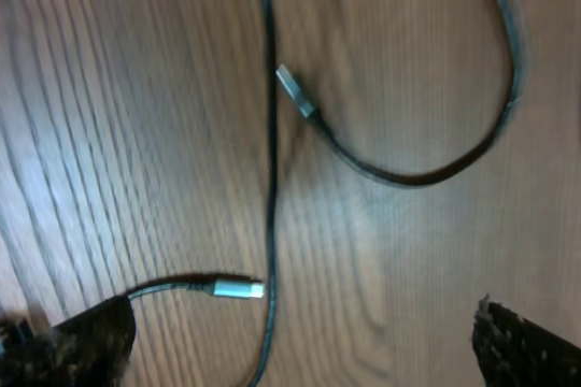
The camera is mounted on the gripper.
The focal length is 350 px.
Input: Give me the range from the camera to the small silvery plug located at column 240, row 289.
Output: Approximately 20.5 cm.
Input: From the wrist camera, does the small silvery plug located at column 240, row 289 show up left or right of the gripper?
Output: Left.
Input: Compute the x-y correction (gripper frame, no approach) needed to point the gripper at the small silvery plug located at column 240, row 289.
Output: Left: 3.9 cm, down: 6.9 cm.
